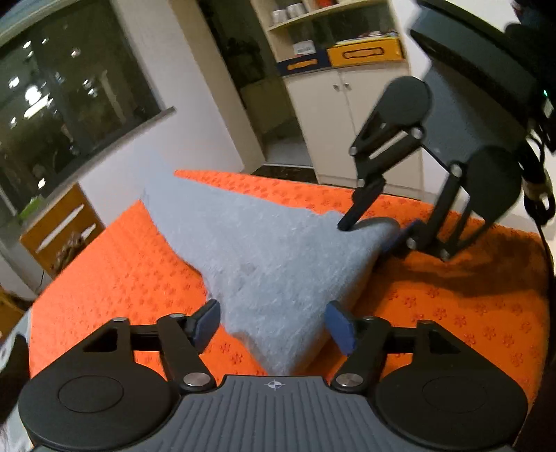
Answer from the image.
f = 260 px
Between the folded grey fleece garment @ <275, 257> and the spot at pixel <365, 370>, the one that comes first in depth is the spot at pixel <365, 370>.
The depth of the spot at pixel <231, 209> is 33.2 cm.
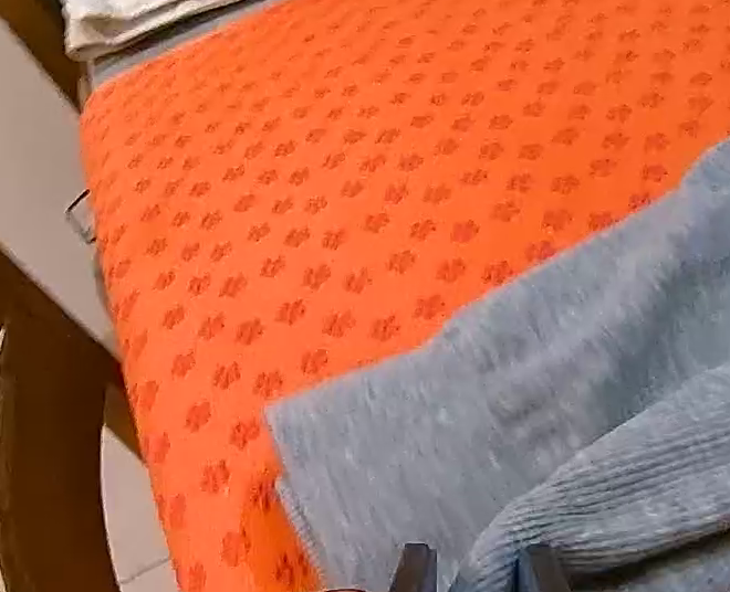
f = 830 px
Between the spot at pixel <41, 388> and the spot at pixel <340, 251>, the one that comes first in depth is the spot at pixel <340, 251>.
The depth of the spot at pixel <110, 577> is 49.6 cm.
